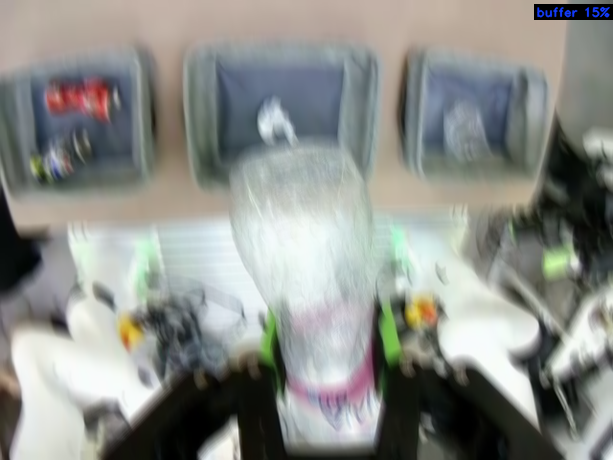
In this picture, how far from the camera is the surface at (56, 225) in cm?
56.6
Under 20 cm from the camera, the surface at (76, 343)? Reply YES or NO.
NO
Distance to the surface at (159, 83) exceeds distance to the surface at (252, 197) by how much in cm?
38.2
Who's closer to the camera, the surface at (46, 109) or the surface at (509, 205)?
surface at (46, 109)
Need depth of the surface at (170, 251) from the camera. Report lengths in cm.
80.0
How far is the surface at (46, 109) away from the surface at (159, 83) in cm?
22.1
